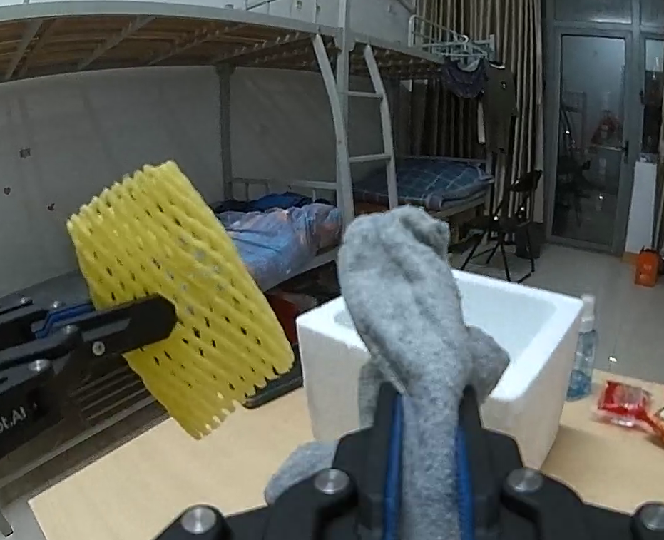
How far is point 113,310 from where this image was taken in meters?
0.149

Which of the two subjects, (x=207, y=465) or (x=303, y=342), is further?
(x=207, y=465)

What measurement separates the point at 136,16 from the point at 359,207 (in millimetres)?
1872

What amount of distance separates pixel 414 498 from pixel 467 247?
3.513 meters

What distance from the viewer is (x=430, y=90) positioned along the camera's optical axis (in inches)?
147.58

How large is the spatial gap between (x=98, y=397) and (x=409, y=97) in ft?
11.723

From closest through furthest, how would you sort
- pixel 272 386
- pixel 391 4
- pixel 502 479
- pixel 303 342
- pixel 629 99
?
pixel 502 479
pixel 303 342
pixel 272 386
pixel 629 99
pixel 391 4

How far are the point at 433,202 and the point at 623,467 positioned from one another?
2.763 m

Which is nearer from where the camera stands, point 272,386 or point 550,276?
point 272,386

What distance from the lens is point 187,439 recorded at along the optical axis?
16.97 inches

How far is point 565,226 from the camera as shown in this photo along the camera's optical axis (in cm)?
339.0

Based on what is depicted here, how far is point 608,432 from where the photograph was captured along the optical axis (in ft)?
1.215

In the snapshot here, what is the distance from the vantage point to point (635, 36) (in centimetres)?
252.5

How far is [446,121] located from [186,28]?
280.4 cm

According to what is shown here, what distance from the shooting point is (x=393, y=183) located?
2.094m

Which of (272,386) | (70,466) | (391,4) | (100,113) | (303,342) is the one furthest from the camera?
(391,4)

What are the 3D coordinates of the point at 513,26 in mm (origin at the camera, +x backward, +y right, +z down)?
(-3041, 1415, -2082)

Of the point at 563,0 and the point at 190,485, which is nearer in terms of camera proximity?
the point at 190,485

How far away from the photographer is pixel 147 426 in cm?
152.8

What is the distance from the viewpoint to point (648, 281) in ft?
8.114

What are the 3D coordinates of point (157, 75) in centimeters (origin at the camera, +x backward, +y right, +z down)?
(-213.8, -101.7, -106.2)

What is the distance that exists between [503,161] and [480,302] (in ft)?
11.349

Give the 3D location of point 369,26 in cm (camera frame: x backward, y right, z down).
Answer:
(-329.6, 22.6, -206.1)
